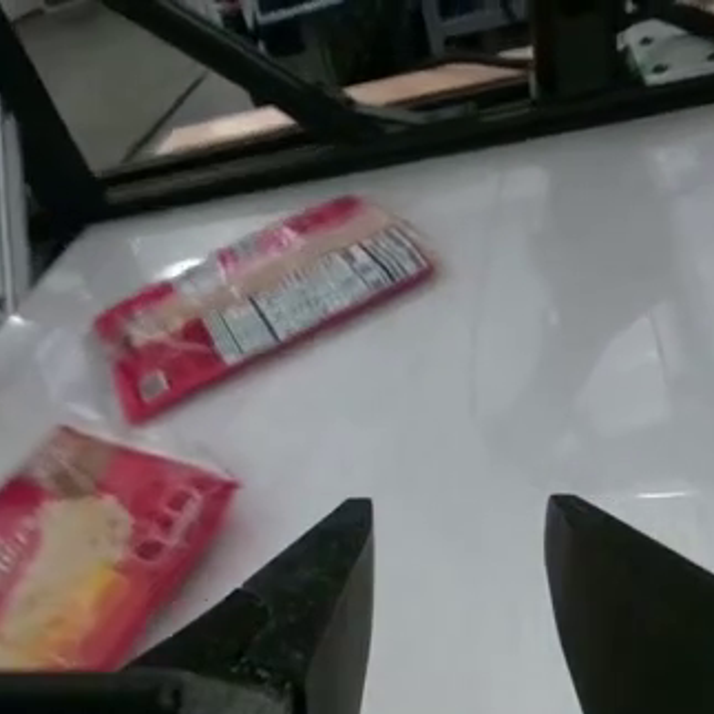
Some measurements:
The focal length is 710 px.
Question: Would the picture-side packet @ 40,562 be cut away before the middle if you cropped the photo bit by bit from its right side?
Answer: No

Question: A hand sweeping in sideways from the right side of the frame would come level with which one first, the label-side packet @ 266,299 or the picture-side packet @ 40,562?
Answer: The label-side packet

